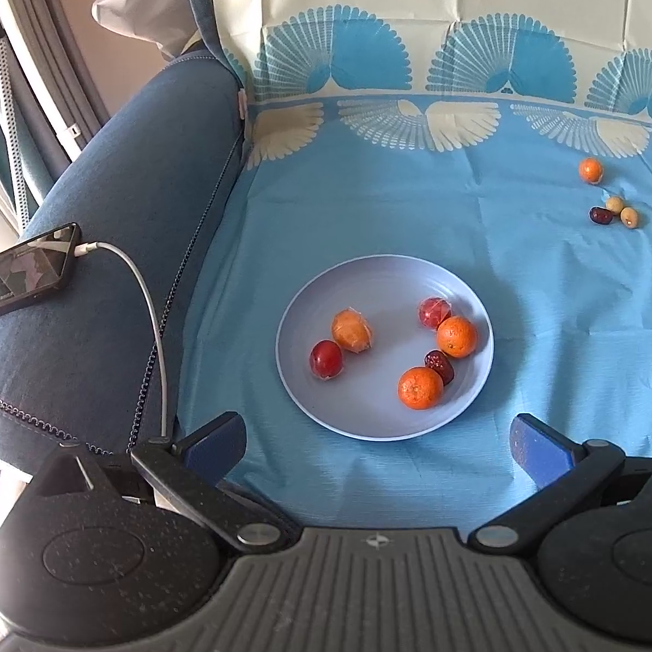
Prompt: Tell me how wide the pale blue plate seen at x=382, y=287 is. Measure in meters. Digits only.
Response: 0.199

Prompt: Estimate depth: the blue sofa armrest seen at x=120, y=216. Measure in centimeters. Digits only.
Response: 33.1

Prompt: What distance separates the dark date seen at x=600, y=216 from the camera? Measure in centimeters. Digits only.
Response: 45.6

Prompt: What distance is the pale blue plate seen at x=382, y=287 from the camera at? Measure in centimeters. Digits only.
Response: 41.5

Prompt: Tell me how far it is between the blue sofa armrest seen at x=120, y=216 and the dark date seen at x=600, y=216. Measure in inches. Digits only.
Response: 21.7

